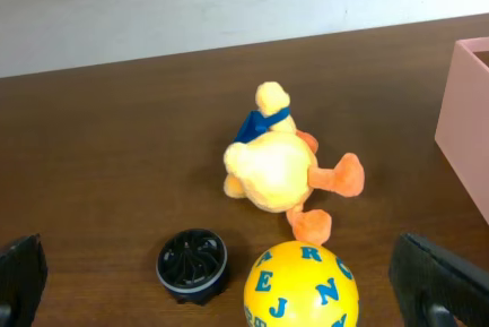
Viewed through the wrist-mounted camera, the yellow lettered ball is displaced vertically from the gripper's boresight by 10.1 cm down.
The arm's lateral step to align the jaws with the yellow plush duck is 4.3 cm to the right.
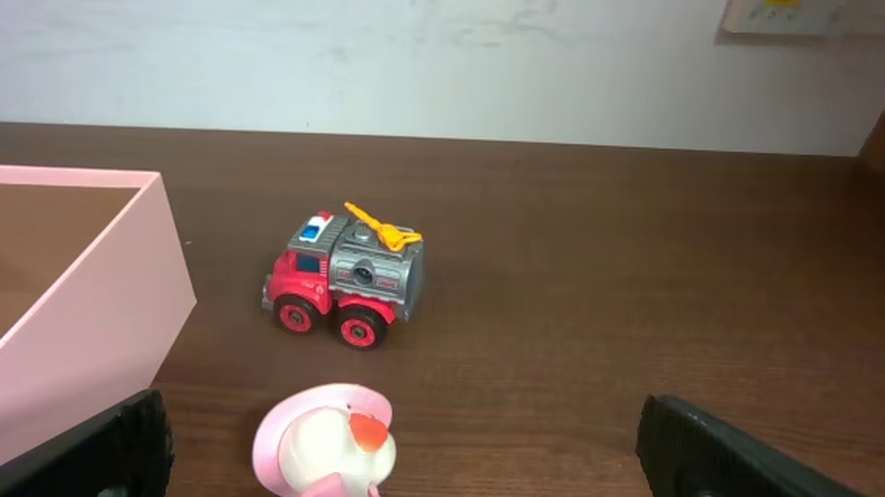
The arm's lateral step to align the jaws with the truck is 4.1 cm to the left.
